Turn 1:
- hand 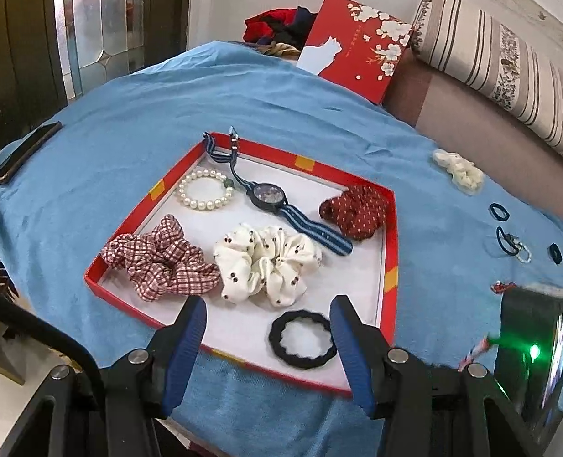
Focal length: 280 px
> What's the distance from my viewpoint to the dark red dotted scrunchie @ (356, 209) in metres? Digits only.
0.308
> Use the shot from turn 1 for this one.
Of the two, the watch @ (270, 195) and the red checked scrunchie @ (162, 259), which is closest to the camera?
red checked scrunchie
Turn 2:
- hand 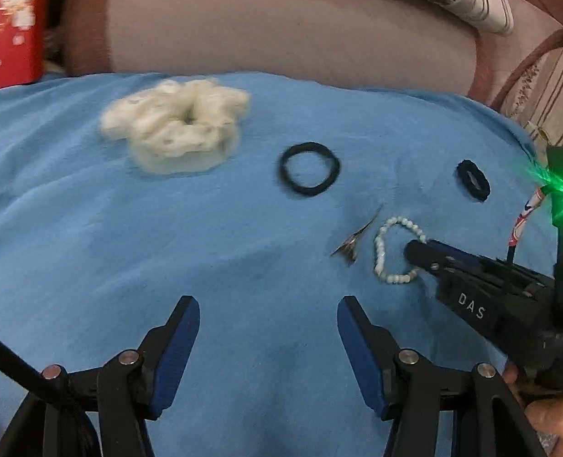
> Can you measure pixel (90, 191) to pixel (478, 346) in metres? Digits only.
0.320
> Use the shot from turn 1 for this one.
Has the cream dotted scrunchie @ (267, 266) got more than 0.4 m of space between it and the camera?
No.
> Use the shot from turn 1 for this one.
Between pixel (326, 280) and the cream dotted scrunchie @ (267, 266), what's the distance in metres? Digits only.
0.071
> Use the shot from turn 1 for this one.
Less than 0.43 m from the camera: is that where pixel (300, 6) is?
No.
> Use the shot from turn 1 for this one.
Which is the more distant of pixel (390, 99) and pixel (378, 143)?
pixel (390, 99)
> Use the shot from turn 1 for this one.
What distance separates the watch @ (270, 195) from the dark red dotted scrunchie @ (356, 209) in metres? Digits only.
0.099
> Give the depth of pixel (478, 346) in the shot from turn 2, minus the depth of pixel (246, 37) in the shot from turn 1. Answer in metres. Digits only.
-0.679
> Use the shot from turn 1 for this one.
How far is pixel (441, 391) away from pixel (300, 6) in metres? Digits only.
1.017
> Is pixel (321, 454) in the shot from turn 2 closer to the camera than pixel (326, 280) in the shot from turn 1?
Yes.
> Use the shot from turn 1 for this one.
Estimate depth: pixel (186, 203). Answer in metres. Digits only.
0.295
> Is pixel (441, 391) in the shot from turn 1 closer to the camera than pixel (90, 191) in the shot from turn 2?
Yes.
